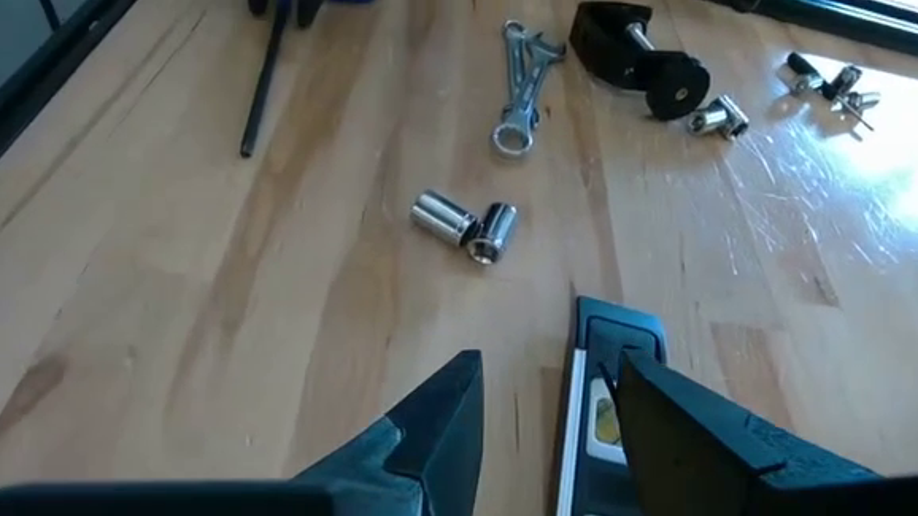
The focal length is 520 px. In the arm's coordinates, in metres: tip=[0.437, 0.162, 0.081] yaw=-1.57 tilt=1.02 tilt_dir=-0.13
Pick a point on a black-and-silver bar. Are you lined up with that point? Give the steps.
Black-and-silver bar: pixel (599, 456)
Going straight down, the gripper lands at: (482, 488)
Gap right in the image: about 0.039 m
Gap up in the image: about 0.010 m
Image right, in the arm's axes = (cos(yaw), sin(yaw)) = (cos(-1.57), sin(-1.57)) = (0.001, -1.000)
Image up, in the arm's axes = (-sin(yaw), cos(yaw)) = (1.000, 0.001)
Move = gap right * image right + gap up * image up = 0.039 * (0.001, -1.000) + 0.010 * (1.000, 0.001) = (0.010, -0.039) m
New position = tip + move = (0.437, 0.162) + (0.010, -0.039) = (0.447, 0.123) m
Distance to move = sqrt(0.010^2 + (-0.039)^2) = 0.040 m
Lined up (within 0.02 m)? 0.040 >= 0.02, so no
